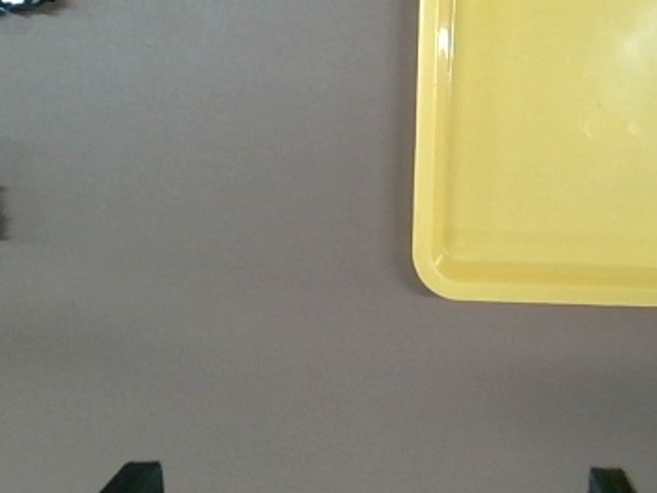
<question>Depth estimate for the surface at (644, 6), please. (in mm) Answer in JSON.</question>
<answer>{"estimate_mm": 505}</answer>
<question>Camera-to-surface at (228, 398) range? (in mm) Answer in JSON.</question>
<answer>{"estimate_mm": 612}</answer>
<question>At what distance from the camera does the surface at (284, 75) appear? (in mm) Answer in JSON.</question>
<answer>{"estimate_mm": 553}</answer>
